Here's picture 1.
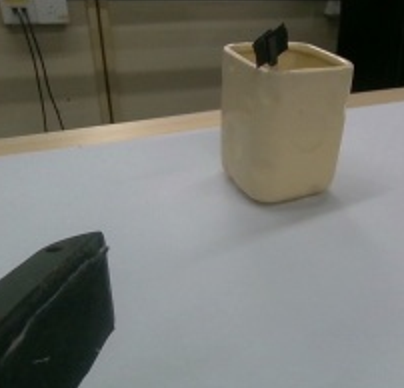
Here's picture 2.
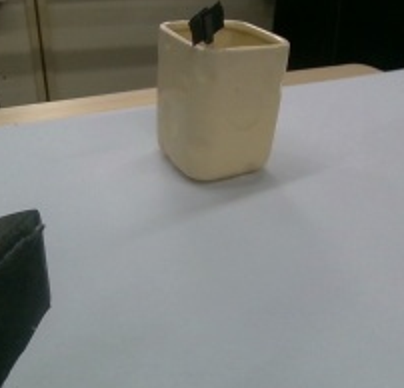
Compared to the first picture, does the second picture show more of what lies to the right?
Yes.
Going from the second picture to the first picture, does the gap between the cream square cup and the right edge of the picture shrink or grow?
Shrink.
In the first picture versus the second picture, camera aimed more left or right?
Left.
